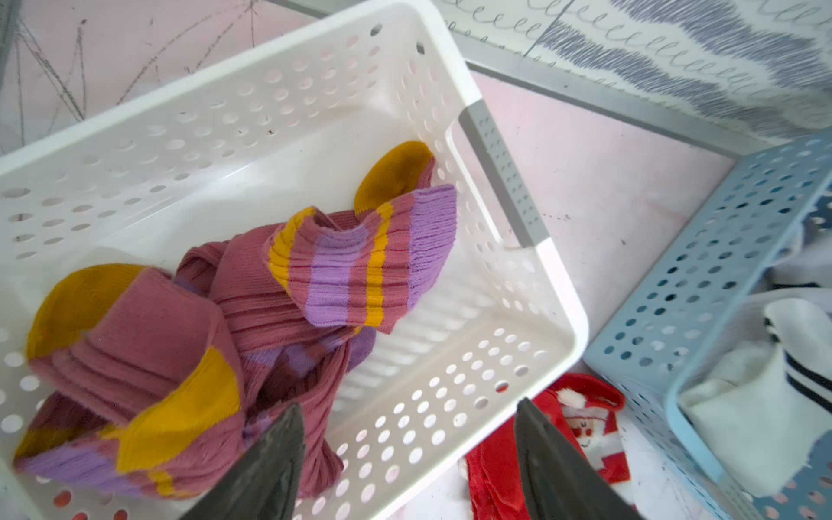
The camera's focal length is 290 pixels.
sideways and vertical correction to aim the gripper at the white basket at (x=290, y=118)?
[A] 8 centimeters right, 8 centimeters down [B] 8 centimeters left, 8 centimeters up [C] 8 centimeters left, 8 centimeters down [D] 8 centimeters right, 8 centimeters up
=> B
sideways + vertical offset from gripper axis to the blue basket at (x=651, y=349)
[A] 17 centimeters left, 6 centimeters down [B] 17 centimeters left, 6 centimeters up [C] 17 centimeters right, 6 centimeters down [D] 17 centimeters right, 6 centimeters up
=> C
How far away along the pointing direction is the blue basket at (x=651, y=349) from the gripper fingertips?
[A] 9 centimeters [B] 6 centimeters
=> A
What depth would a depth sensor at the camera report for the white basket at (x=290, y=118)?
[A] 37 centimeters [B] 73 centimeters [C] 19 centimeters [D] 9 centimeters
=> C
